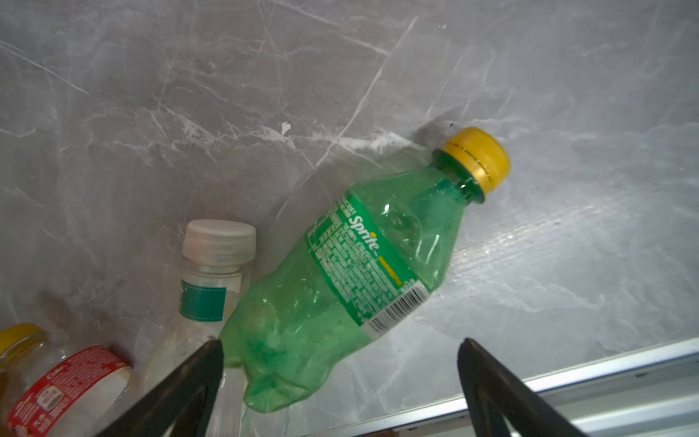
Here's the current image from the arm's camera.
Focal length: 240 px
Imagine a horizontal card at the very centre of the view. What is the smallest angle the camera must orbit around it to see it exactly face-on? 15 degrees
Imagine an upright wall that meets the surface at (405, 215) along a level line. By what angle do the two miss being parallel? 61 degrees
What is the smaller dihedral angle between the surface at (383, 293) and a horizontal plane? 11 degrees
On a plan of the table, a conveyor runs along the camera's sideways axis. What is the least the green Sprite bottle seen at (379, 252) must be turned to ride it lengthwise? 42 degrees
